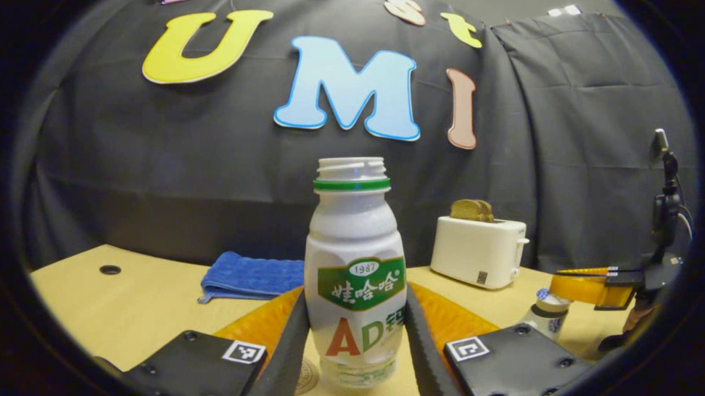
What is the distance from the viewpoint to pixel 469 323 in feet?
0.271

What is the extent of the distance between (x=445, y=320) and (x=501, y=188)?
0.676 metres

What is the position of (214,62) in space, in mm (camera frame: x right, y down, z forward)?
(-330, -358, 387)

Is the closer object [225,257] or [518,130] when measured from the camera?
[225,257]

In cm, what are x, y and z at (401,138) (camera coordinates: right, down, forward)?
(11.7, -15.8, 52.4)

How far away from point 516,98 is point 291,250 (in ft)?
2.961

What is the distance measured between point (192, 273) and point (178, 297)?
0.365ft

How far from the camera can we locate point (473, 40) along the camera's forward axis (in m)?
0.645

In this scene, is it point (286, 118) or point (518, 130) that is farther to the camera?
point (518, 130)

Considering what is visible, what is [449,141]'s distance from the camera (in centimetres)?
58.0

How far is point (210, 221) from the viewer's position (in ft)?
1.366

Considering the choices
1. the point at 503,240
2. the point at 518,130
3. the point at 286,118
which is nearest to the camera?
the point at 503,240

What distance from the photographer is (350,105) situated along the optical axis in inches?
19.08

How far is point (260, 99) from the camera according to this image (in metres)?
0.429

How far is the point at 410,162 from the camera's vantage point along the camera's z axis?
21.31 inches

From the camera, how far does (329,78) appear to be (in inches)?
18.47

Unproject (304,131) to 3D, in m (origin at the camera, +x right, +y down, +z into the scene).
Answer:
(-0.100, -0.157, 0.460)

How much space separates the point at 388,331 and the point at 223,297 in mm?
342

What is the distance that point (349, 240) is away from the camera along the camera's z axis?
0.097 m

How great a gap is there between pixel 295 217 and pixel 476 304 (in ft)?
1.338

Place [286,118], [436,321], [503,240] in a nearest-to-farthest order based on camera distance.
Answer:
[436,321] < [503,240] < [286,118]

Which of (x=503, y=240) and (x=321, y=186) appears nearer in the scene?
(x=321, y=186)

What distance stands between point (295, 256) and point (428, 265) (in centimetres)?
35.1
